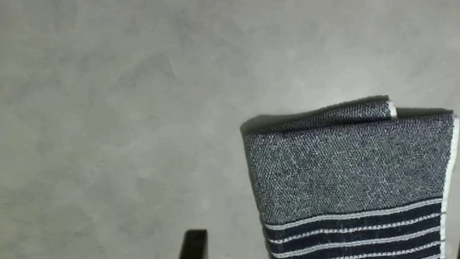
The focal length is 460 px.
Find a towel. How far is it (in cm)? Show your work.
Location: (351, 163)
Edges: (262, 224), (449, 179)
Span in pixels = sqrt((449 - 262)^2 + (224 - 179)^2) = 192 px
Real span: about 23.5 cm
Distance = focal length * real span / span in pixels = 460 * 23.5 / 192 = 56.3 cm
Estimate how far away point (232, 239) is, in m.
0.615
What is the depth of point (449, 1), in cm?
49.7
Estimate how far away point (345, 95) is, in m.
0.536
